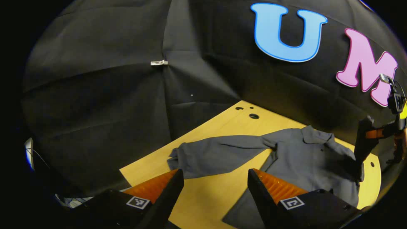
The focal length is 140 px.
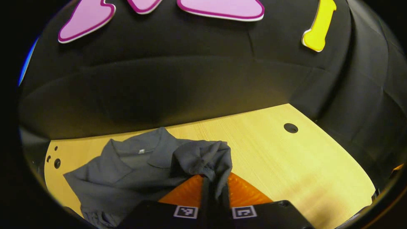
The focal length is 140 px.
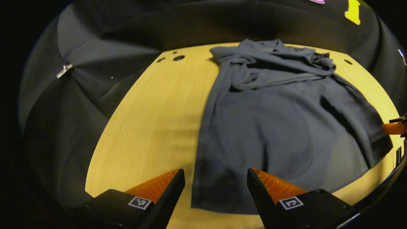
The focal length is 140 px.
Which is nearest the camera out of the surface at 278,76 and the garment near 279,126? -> The garment near 279,126
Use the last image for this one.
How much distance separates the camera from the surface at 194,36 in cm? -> 51.4 cm
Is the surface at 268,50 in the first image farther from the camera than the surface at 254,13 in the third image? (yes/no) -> Yes
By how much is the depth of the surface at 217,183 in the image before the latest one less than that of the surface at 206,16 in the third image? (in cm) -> 28.9 cm
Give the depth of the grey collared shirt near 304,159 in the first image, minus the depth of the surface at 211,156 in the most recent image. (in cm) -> 14.5 cm
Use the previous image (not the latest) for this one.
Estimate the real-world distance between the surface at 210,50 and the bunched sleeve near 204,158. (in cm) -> 19.3 cm
